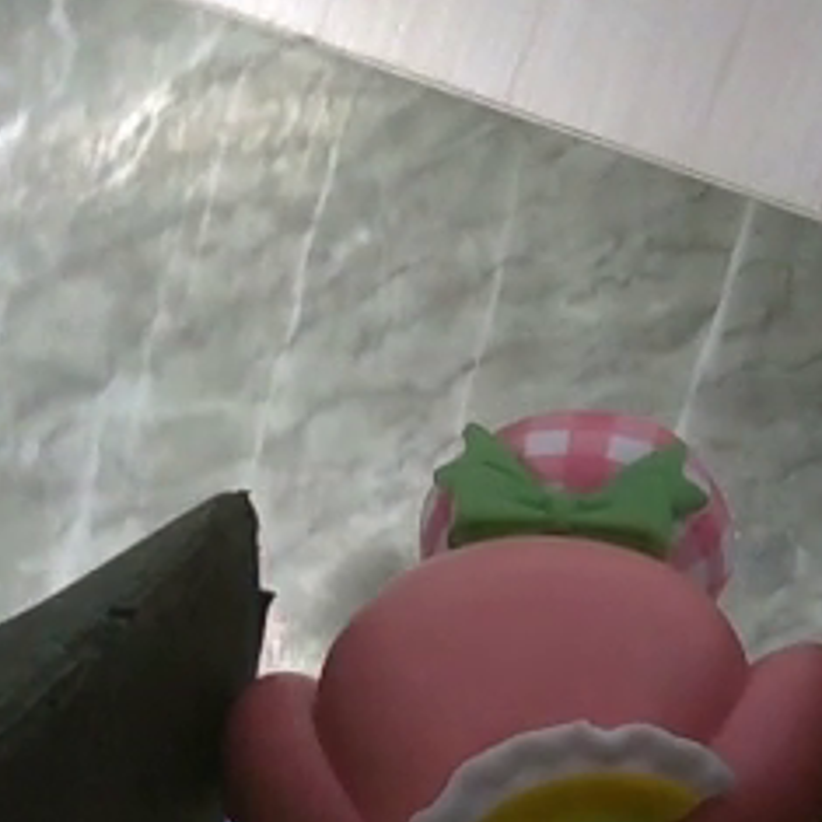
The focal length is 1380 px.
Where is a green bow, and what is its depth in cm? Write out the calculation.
Location: (498, 501)
Endpoints: (438, 484), (704, 498)
Size in the image = sqrt((704 - 438)**2 + (498 - 484)**2) = 266 px
Actual size ~ 2.8 cm
Depth = focal length * actual size / size in the image = 1380 * 2.8 / 266 = 14.5 cm
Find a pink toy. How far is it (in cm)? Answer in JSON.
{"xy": [540, 750], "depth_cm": 10.3}
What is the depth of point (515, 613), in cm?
11.7
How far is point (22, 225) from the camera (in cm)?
24.7
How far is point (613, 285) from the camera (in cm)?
25.0
